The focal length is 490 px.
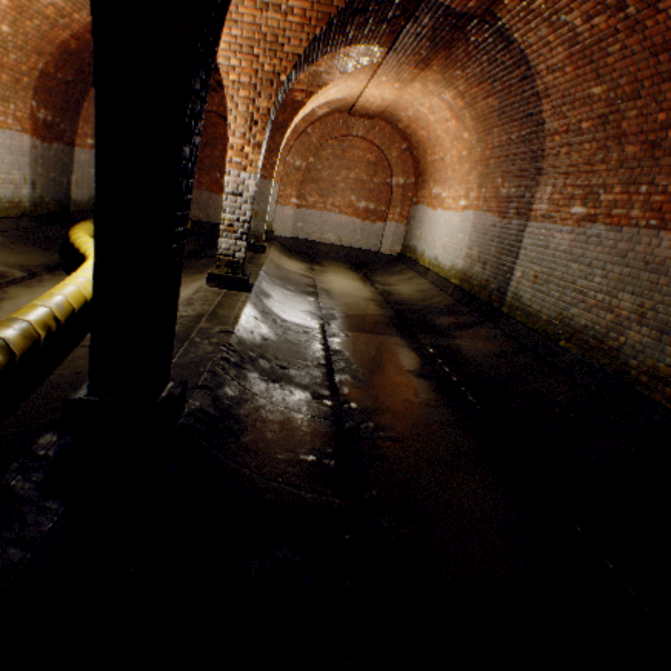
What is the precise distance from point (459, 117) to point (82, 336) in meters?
9.29

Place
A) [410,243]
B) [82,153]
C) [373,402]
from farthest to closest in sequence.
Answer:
[410,243]
[82,153]
[373,402]

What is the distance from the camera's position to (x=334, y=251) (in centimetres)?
1778

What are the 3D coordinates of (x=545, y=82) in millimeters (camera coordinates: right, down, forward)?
(2959, -3633, 7468)

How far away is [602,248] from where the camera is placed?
662cm

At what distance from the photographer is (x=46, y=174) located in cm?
1051

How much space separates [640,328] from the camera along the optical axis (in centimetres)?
575

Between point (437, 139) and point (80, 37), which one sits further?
point (437, 139)

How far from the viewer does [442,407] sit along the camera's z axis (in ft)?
19.7

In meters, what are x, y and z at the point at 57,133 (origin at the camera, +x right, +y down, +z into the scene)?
(-6.38, -4.64, 10.64)

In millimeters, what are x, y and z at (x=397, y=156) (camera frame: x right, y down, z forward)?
(1971, -5953, 16712)

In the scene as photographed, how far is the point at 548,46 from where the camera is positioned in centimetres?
684

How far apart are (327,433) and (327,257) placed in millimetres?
13898

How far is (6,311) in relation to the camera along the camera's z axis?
6.11 meters

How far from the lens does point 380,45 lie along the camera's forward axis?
8815 millimetres

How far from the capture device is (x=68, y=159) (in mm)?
11396

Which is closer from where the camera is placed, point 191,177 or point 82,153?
point 191,177

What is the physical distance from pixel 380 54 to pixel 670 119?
18.6 feet

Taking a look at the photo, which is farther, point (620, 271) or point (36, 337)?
point (620, 271)

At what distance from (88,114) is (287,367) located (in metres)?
10.3

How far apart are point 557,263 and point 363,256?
1072 cm

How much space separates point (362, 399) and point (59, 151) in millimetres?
9880

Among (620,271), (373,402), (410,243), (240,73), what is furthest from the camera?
(410,243)
